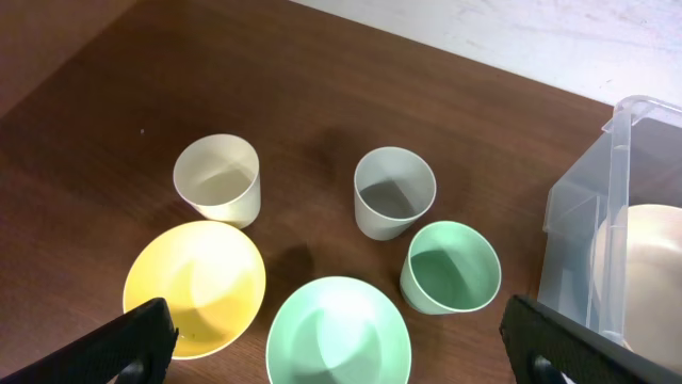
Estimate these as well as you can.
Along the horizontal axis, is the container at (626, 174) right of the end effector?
Yes
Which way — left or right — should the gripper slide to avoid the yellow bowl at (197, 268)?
Right
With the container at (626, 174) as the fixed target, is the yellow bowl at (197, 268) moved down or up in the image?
Up
